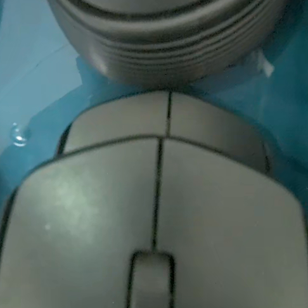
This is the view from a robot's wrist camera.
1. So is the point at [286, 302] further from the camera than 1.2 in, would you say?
yes
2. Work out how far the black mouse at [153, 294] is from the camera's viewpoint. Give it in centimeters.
Looks like 6.9 cm.
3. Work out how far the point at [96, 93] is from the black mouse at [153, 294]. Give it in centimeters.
Approximately 5.9 cm.
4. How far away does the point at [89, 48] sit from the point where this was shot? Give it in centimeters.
It's 9.0 cm away.
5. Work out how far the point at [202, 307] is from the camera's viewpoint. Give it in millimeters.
Maybe 69 mm.
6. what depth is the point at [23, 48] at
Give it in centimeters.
Estimated at 10.9 cm.
